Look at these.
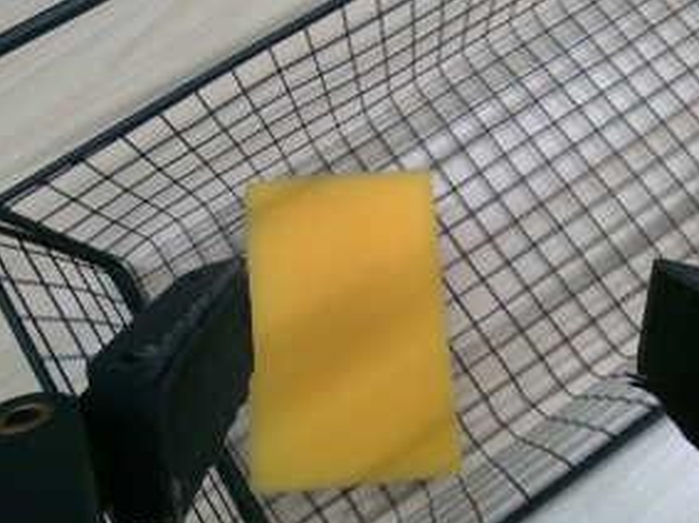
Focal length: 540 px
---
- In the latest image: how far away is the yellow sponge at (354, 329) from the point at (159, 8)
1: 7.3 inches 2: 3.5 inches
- 1
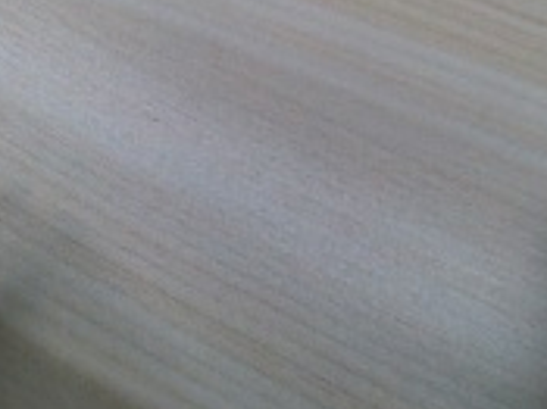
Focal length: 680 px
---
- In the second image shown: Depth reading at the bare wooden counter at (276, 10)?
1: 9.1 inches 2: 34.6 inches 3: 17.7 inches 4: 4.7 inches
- 4
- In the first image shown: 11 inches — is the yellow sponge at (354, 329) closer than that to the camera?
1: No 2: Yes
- 2
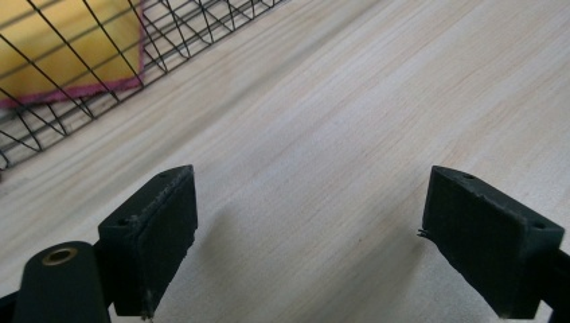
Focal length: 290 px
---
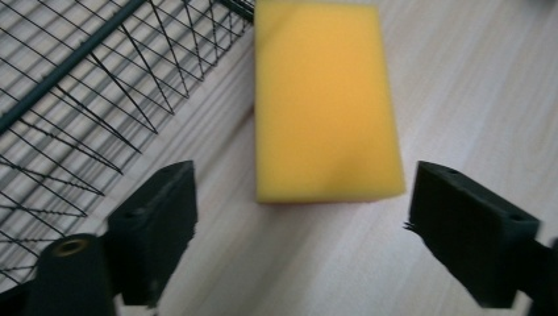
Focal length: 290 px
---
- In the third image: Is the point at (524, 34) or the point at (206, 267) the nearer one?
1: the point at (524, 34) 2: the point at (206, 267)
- 2
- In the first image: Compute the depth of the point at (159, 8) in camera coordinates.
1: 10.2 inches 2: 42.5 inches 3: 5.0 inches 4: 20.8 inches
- 1
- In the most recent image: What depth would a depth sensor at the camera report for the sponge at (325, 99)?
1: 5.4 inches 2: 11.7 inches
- 1
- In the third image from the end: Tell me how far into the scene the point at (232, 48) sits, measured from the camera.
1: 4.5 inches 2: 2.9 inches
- 1
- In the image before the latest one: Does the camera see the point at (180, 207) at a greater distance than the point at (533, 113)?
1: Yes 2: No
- 2
